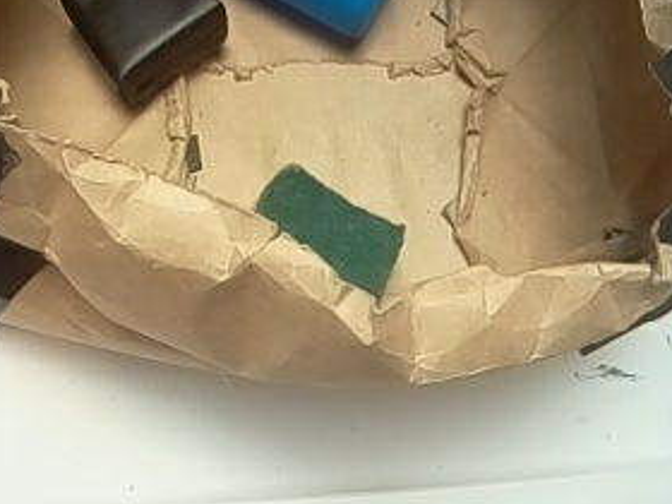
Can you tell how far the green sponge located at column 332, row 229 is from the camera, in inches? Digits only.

11.1

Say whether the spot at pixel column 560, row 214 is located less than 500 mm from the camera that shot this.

yep

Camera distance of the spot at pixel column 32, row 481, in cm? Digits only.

27.1

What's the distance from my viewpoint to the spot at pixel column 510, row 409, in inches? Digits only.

11.8

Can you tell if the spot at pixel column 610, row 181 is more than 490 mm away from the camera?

nope

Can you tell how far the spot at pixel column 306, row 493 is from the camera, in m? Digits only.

0.282

